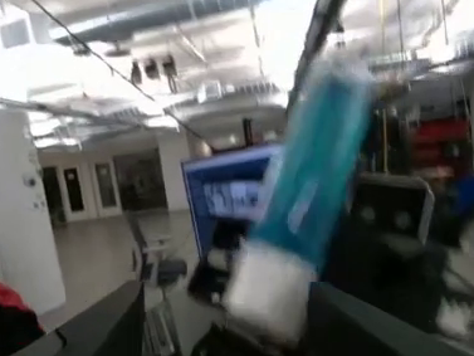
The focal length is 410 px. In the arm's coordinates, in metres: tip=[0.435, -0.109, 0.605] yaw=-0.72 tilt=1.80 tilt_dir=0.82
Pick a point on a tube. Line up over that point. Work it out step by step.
Tube: pixel (307, 189)
Spot straight below the gripper: (228, 311)
Gap right in the image ≈ 0.027 m
Gap up in the image ≈ 0.012 m
Image right, in the arm's axes = (cos(yaw), sin(yaw)) = (cos(-0.72), sin(-0.72)) = (0.752, -0.659)
Image up, in the arm's axes = (-sin(yaw), cos(yaw)) = (0.659, 0.752)
Move = gap right × image right + gap up × image up = 0.027 × (0.752, -0.659) + 0.012 × (0.659, 0.752) = (0.028, -0.009) m
New position = tip + move = (0.435, -0.109) + (0.028, -0.009) = (0.463, -0.118) m
Distance to move = √(0.028² + (-0.009)²) = 0.029 m
Already lined up (within 0.02 m)? 0.029 ≥ 0.02, so no
